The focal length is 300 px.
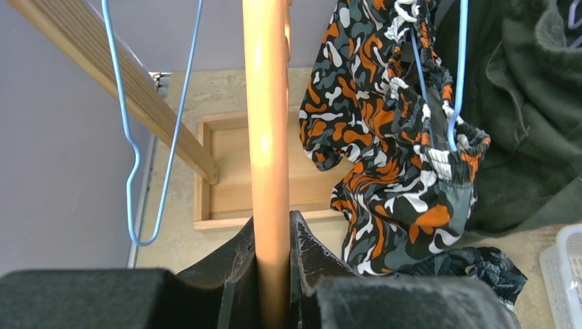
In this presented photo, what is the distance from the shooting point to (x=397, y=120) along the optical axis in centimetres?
29.3

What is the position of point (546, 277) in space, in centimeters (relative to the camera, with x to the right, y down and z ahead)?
(43.9, 19.3, 50.9)

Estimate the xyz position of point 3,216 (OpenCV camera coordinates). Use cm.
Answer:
(-38.3, 6.4, 38.4)

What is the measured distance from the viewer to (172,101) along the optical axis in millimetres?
700

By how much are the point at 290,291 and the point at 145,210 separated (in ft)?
2.015

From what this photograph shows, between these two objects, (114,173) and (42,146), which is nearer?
(42,146)

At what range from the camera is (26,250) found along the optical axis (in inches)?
16.22

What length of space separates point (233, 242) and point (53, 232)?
510 mm

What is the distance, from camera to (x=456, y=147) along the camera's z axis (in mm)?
210

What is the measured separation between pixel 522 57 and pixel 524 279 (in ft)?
1.226

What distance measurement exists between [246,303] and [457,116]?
17.8cm

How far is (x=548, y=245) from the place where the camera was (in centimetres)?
54.3

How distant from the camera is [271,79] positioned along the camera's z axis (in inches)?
3.01

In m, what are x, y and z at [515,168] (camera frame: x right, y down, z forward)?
(0.203, 0.001, 0.268)

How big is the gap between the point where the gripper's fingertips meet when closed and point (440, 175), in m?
0.117

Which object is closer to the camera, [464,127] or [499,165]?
[464,127]

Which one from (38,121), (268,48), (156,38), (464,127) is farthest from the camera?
(156,38)

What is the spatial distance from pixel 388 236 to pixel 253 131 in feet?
0.876

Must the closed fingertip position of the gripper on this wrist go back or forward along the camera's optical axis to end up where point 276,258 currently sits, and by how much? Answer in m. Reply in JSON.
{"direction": "back", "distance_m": 0.060}

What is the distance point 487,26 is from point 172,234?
0.643m

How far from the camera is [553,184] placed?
8.23 inches

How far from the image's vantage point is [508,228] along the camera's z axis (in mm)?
234

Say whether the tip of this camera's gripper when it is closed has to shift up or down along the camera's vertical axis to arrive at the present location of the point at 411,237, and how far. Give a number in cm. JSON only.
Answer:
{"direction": "down", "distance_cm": 3.6}

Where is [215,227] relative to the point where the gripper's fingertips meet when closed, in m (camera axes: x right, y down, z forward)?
(-0.138, 0.085, 0.392)

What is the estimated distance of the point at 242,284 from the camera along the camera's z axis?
0.070 m

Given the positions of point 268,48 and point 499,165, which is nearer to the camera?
point 268,48

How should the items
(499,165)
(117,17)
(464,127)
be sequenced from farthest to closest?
(117,17), (499,165), (464,127)
